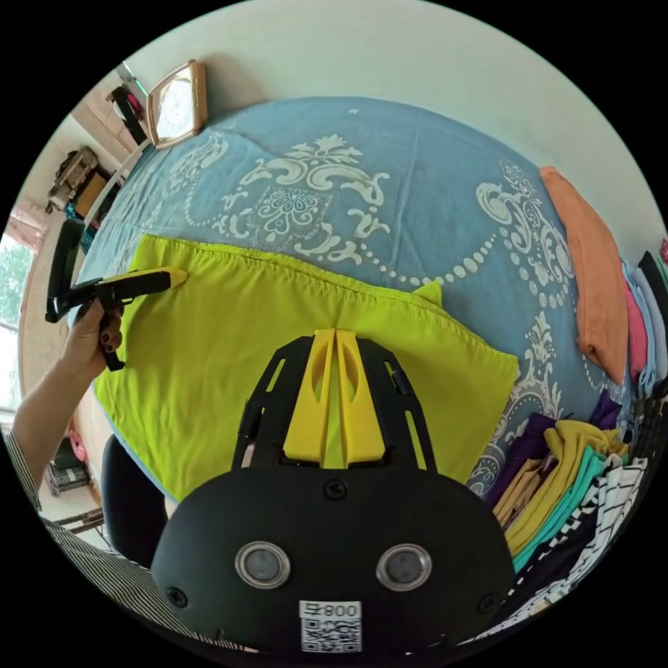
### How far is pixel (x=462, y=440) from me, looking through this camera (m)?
0.179 metres

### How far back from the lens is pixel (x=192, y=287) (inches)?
9.9 inches

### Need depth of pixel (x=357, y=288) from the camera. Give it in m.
0.218 metres

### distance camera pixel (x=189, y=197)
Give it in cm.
30.8 centimetres

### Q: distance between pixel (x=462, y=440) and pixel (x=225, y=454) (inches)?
11.5 inches

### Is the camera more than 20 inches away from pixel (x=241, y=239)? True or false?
False

